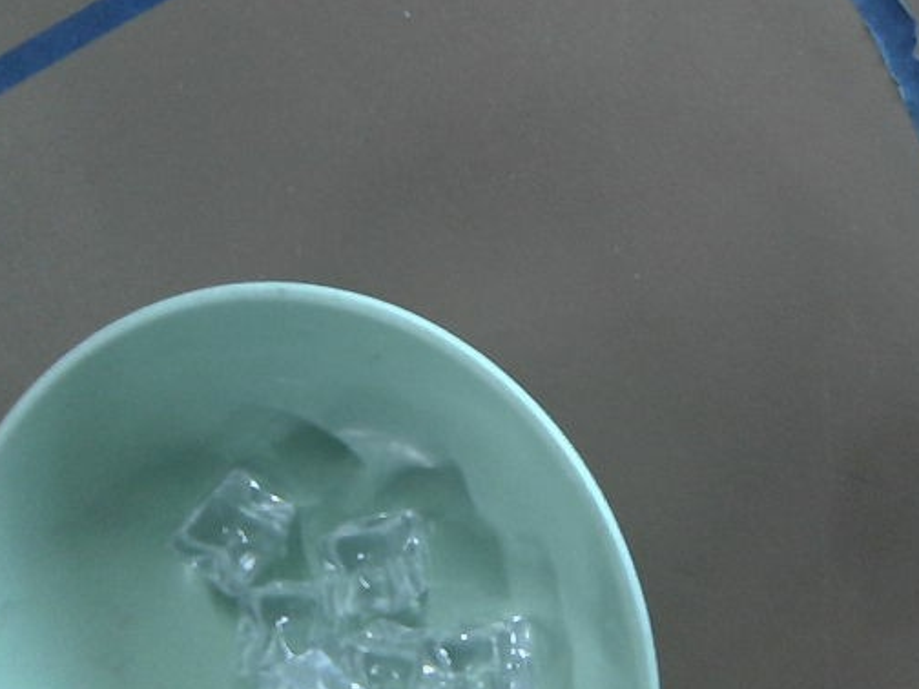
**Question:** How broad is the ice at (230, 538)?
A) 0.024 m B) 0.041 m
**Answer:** A

